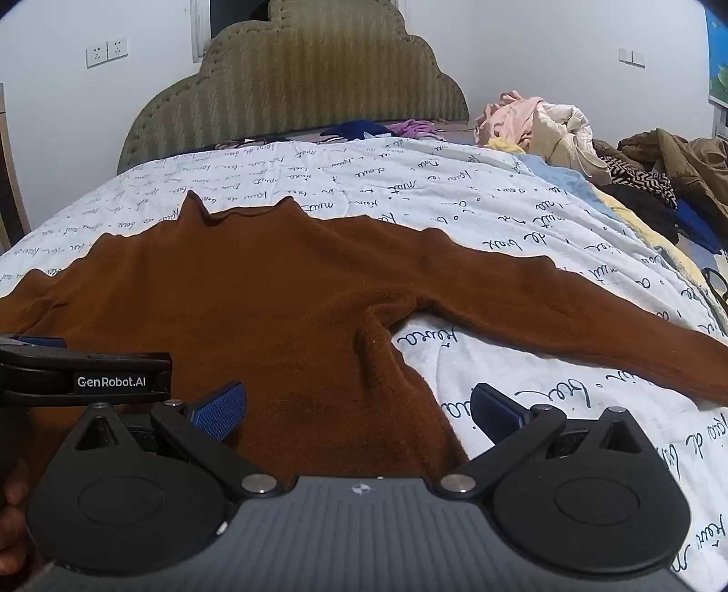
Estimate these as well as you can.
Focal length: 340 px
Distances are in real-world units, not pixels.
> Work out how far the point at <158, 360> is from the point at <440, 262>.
23.7cm.
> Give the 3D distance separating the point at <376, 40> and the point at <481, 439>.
189.4cm.
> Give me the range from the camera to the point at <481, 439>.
16.4cm.
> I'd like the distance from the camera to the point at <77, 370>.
12.0cm.
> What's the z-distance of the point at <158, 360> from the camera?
14.7cm.
